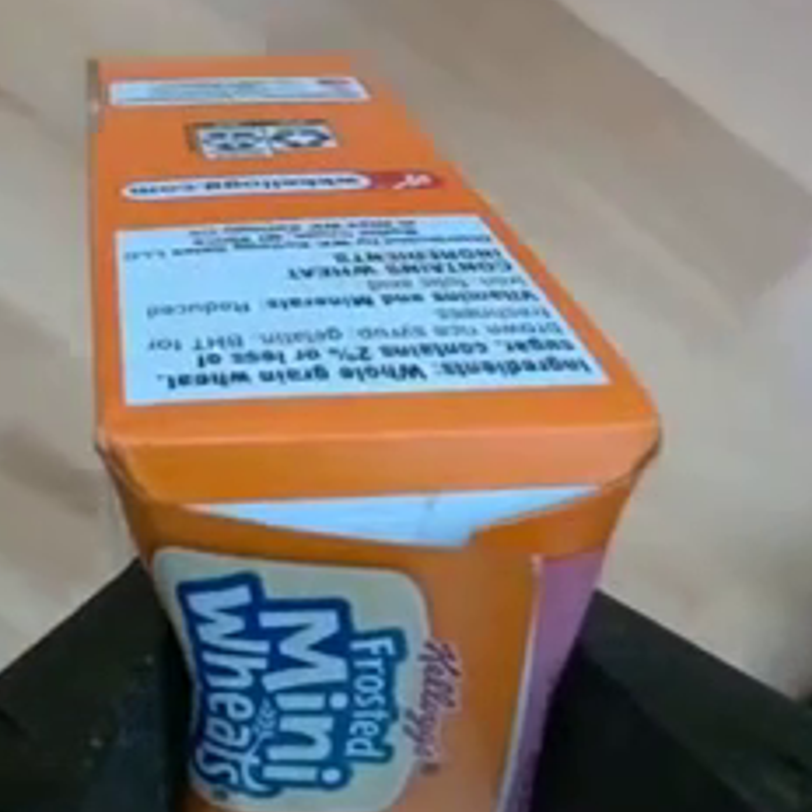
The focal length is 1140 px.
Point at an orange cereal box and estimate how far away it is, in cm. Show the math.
Position in the image: (355, 463)
Edges: (142, 562), (608, 547)
Size in pixels = sqrt((608 - 142)^2 + (562 - 547)^2) = 466 px
Actual size: about 3.3 cm
Depth = focal length * actual size / size in pixels = 1140 * 3.3 / 466 = 8.1 cm
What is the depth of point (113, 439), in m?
0.08
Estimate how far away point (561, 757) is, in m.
0.09
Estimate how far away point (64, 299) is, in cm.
30.0
